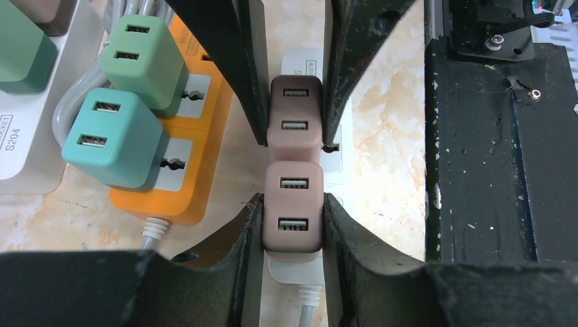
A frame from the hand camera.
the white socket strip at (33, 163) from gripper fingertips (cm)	16.5
